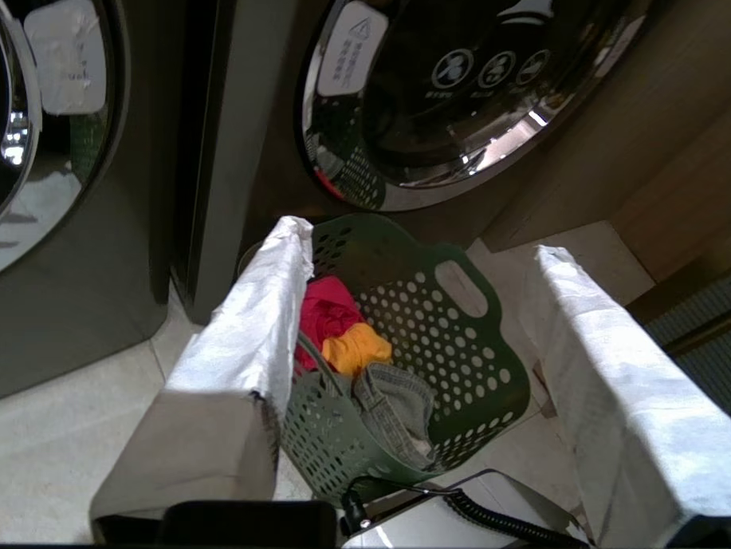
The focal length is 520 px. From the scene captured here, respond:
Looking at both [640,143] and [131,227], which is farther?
[640,143]

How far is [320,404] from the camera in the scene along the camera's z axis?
2.084 ft

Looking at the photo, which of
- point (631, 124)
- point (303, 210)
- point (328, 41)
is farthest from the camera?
point (631, 124)

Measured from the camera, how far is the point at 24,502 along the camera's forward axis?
0.692 metres

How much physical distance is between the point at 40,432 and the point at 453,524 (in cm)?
59.4

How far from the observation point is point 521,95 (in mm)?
713

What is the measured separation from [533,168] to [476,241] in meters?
0.298

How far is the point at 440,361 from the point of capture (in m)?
0.832

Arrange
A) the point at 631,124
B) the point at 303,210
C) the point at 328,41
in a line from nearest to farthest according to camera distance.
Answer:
the point at 328,41, the point at 303,210, the point at 631,124

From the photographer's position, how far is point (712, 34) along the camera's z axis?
2.732ft

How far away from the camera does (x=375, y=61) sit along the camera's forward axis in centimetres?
51.5

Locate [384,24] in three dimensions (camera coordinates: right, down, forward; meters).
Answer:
(0.017, -0.235, 0.484)

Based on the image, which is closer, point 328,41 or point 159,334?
point 328,41

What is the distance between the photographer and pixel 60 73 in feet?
1.293

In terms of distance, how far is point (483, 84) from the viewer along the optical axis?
0.650 meters

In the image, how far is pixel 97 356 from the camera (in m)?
0.780

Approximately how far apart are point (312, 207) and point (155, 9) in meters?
0.333

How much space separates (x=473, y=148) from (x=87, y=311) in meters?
0.580

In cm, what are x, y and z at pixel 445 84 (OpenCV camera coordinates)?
(9.5, -22.7, 61.8)

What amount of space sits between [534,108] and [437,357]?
0.408 m

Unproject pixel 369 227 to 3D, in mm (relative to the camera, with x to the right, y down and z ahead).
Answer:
(5, -73, 787)

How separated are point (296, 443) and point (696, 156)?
115.1 cm

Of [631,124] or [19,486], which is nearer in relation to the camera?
[19,486]
